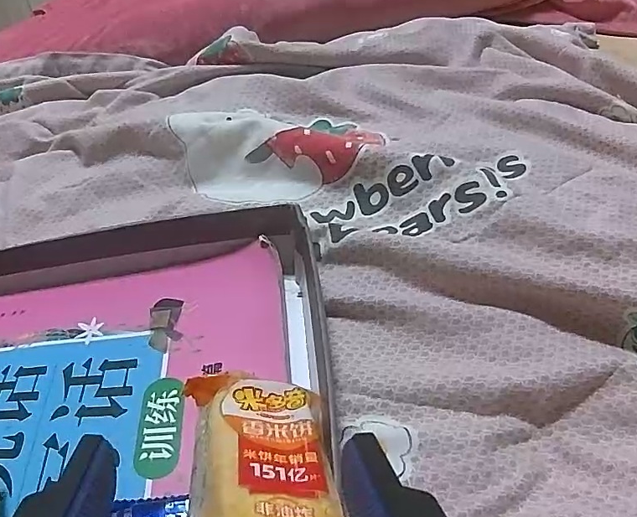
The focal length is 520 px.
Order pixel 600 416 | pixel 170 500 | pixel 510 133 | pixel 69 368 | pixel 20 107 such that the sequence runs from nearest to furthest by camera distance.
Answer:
pixel 170 500 → pixel 600 416 → pixel 69 368 → pixel 510 133 → pixel 20 107

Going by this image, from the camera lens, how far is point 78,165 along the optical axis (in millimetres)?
393

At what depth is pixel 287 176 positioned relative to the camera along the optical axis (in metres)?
0.329

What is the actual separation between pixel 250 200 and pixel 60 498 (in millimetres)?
254

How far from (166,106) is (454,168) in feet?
0.839

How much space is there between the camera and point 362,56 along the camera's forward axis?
0.455m

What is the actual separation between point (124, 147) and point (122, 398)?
23.5 centimetres

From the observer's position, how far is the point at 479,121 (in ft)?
1.169

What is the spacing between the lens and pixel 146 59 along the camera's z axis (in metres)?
0.568

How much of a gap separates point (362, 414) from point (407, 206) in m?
0.129

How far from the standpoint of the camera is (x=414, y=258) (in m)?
0.247

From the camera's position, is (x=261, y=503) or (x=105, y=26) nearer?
(x=261, y=503)

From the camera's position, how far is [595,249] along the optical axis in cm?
22.6

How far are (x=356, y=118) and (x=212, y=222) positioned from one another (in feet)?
0.536

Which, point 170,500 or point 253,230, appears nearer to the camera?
point 170,500

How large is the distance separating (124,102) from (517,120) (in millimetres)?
357

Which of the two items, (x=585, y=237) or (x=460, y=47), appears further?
(x=460, y=47)

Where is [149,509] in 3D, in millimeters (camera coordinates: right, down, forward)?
(-52, 80, 144)

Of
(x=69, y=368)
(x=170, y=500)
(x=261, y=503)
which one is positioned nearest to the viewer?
(x=261, y=503)

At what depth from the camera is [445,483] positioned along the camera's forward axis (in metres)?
0.173

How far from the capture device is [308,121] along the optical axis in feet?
1.155

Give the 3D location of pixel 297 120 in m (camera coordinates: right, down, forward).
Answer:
(-0.012, -0.098, 0.357)

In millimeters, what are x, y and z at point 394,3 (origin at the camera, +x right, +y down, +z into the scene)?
(110, -334, 616)
